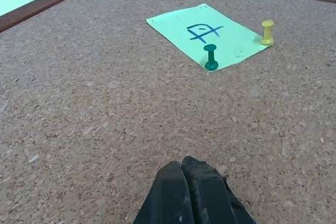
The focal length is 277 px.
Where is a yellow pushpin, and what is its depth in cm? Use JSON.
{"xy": [266, 32], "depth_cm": 16.6}
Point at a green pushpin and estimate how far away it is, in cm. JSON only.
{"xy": [210, 57], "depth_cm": 15.3}
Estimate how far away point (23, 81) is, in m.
0.152
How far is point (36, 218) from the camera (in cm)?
9.7
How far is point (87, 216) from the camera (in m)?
0.097
